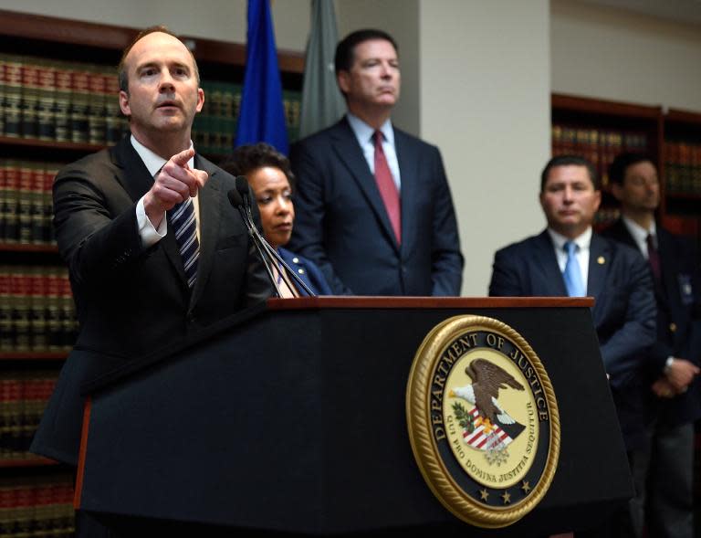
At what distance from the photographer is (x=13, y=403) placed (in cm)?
384

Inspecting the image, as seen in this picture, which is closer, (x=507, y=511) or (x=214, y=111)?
(x=507, y=511)

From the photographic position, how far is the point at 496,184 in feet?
14.5

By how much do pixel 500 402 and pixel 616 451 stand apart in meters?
0.28

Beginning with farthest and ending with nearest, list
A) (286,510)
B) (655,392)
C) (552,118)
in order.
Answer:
1. (552,118)
2. (655,392)
3. (286,510)

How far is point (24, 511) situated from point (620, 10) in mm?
4323

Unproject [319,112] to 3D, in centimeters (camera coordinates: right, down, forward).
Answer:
(-12, -63, 406)

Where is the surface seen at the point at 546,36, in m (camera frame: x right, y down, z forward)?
(0.90, -1.07, 4.59)

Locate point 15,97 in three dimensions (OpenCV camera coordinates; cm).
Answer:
(-130, -66, 387)

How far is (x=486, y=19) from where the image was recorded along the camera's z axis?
14.6 ft

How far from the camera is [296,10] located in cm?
485

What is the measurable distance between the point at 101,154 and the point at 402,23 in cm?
273

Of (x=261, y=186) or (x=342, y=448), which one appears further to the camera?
(x=261, y=186)

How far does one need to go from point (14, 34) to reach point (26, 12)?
53 centimetres

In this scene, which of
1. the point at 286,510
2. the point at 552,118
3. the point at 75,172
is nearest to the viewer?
the point at 286,510

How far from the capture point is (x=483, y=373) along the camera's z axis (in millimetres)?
1393

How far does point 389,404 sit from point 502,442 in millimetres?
187

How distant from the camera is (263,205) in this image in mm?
2812

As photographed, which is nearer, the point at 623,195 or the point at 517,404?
the point at 517,404

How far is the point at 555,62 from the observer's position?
226 inches

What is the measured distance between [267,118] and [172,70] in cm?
197

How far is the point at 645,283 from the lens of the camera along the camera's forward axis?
3.60 m

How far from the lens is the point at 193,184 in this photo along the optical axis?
4.85 ft
